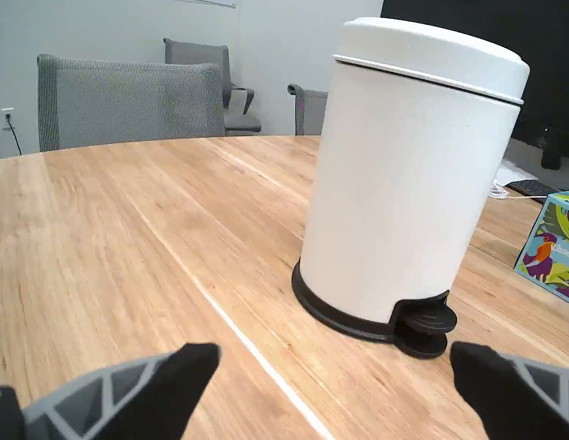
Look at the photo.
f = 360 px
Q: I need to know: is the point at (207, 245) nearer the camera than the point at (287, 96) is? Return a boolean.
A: true
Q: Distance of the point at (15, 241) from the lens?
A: The range from the camera to the point at (15, 241) is 410 millimetres.
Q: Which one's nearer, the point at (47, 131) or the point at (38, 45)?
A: Comparing how far the point at (47, 131) and the point at (38, 45) are from the camera, the nearer is the point at (47, 131).
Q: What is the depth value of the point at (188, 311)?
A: In this image, the depth of the point at (188, 311) is roughly 340 millimetres.
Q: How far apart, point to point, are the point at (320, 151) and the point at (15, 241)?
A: Taking depth into account, the point at (320, 151) and the point at (15, 241) are 371 millimetres apart.
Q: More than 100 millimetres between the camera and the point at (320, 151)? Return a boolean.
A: true
